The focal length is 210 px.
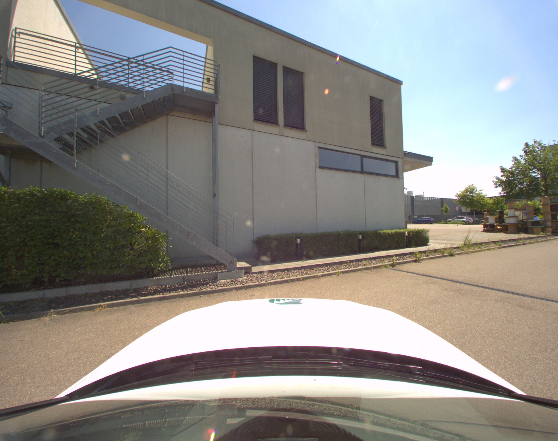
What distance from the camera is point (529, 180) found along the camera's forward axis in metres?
23.8

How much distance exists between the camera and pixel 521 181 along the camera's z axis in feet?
89.4

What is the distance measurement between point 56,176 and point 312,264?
7496 mm

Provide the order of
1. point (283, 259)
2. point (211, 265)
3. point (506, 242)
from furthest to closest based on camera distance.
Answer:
point (506, 242) → point (283, 259) → point (211, 265)

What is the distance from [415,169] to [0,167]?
18506mm

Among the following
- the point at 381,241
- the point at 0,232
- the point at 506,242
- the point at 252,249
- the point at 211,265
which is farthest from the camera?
the point at 506,242

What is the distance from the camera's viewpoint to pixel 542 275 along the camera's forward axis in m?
5.27

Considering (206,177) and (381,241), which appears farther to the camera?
(381,241)

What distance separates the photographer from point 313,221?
9.17 meters

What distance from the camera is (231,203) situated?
25.1ft

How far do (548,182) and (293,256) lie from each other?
1329 inches

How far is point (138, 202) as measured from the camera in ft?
14.7

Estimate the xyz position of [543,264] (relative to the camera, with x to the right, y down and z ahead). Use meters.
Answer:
(8.02, 1.38, 6.42)

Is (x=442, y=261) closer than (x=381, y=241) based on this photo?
Yes

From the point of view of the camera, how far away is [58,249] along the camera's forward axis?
155 inches

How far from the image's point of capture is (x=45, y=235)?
12.7ft

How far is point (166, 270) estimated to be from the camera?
5.42 meters

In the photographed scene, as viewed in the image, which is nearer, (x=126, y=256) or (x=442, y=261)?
(x=126, y=256)

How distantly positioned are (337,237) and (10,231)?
8227 millimetres

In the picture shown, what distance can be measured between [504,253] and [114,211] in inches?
531

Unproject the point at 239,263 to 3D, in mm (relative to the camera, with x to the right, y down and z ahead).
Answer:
(-1195, 1198, 5701)

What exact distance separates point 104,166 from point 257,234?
505cm

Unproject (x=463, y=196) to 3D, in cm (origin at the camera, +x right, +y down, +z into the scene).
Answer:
(3122, -388, 3616)
